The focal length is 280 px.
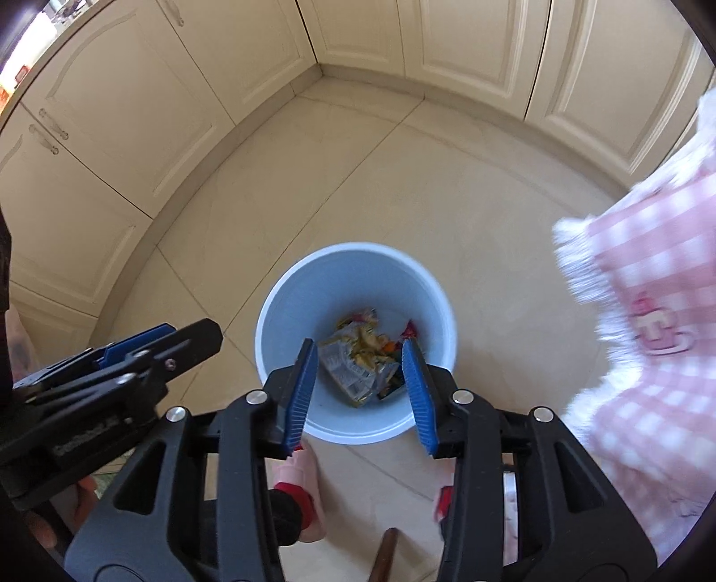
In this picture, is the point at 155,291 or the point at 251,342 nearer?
the point at 251,342

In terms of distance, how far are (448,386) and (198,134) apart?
3.126ft

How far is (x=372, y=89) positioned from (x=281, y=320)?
0.91 metres

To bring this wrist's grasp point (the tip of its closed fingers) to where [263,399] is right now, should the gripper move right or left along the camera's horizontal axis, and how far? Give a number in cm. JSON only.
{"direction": "left", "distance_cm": 3.0}

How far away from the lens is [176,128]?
612 mm

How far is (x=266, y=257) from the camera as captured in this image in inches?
26.58

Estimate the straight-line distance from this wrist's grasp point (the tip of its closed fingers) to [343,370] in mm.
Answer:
350

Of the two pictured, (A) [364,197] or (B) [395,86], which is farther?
(B) [395,86]

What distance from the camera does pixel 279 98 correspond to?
86.8 cm

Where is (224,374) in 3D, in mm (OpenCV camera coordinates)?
(-332, 241, 589)

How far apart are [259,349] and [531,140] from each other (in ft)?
2.90

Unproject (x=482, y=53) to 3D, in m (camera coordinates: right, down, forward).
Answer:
(0.321, -0.582, 0.493)

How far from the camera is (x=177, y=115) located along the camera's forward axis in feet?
1.93

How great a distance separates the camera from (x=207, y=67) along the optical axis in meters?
0.56

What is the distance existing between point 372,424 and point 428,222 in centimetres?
46.7

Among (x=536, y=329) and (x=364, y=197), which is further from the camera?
(x=364, y=197)

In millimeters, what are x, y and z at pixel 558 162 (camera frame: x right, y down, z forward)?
(603, -345, 628)

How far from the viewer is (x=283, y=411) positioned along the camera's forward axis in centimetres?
7.2

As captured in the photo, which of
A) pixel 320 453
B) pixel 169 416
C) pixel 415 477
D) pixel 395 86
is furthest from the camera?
pixel 395 86

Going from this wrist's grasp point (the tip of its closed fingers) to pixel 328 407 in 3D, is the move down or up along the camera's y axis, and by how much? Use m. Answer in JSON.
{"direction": "down", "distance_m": 0.159}

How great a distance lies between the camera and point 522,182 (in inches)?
24.70

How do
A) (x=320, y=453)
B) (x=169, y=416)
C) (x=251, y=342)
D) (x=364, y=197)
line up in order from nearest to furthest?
(x=169, y=416) → (x=320, y=453) → (x=251, y=342) → (x=364, y=197)

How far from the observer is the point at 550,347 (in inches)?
19.07

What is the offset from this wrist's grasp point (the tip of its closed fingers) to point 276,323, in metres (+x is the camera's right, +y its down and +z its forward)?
(-0.114, 0.028, 0.230)

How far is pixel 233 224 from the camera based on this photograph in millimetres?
734

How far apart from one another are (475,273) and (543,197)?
0.32 meters

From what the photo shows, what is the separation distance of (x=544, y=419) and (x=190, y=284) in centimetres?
84.0
